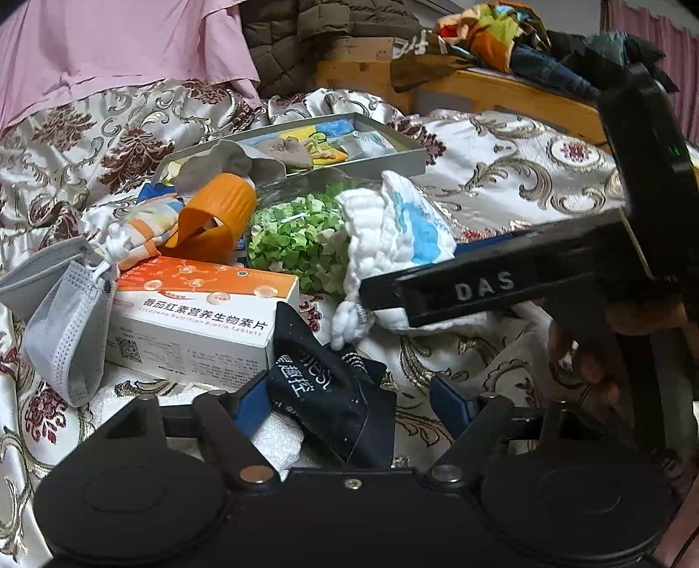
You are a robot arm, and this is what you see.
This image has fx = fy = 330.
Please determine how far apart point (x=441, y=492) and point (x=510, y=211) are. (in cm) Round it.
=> 38cm
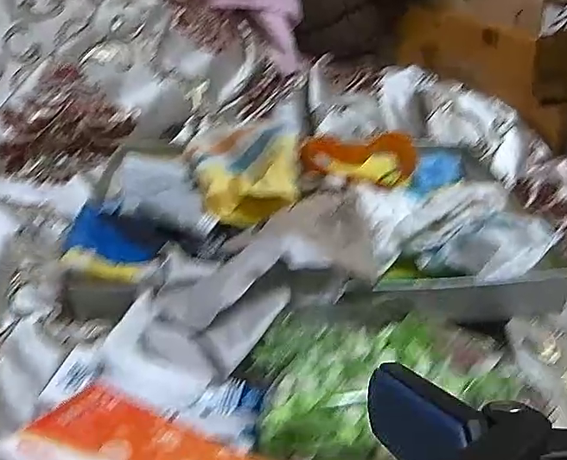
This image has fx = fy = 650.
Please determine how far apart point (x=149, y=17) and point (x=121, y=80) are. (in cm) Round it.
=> 12cm
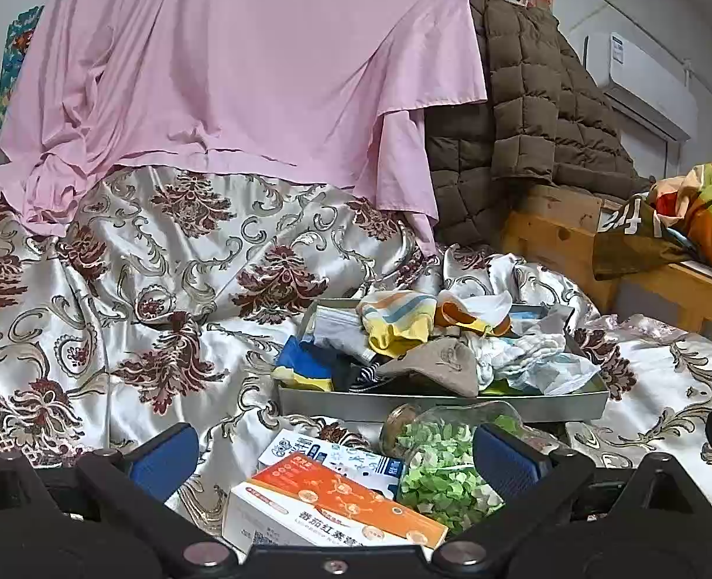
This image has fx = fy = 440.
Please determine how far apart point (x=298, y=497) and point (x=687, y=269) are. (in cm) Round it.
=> 63cm
